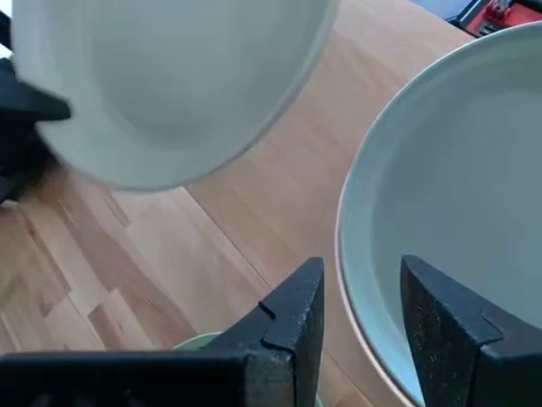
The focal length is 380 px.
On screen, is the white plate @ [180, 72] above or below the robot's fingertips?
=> above
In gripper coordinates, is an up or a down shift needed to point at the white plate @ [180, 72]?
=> up
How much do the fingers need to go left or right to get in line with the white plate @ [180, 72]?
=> left: 88 mm
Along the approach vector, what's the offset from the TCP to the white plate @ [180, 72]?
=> 113 mm
